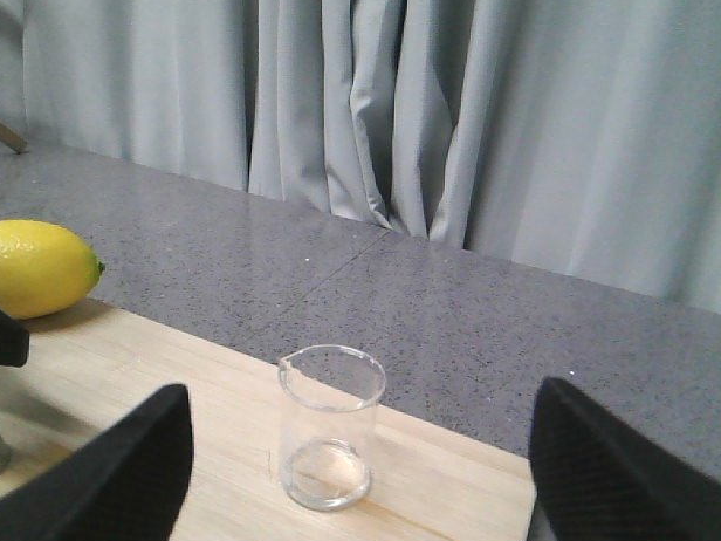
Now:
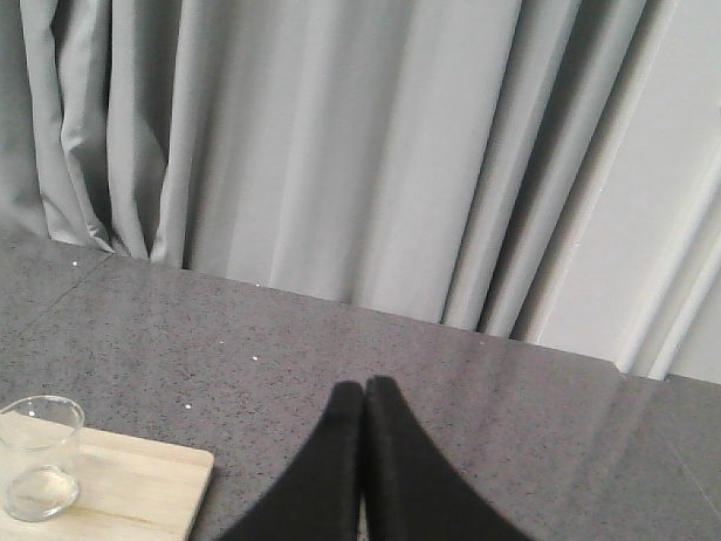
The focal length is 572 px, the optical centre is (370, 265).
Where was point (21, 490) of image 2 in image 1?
[304, 465]
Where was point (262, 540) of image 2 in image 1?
on the gripper
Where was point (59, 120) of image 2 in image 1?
[349, 80]
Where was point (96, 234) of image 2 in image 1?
[376, 208]
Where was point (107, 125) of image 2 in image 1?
[396, 83]
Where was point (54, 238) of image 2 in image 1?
[335, 213]
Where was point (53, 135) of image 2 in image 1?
[342, 97]
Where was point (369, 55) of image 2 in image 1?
out of view
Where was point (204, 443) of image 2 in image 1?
[515, 449]
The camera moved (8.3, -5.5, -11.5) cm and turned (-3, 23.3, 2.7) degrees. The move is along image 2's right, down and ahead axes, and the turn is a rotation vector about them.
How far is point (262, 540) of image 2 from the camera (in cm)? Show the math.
Same point in image 1: it moves with the camera, so can't triangulate
Depth: about 6.5 cm
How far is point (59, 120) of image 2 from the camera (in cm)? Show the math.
Same point in image 1: (349, 80)
Lens distortion: small
With the camera's turn undone = (349, 80) rotated by (3, -23.3, -2.7) degrees = (84, 31)
Disparity in y = 31 - 120 = -89 px
Pixels from centre = 31 - 265 = -234 px
Depth = (focal length * move down - pixels from centre * move ahead) / disparity = (572 * (-5.5) - (-234) * (-11.5)) / (-89) = (-3146 - 2691) / (-89) = -5837 / (-89) = 65.6 cm
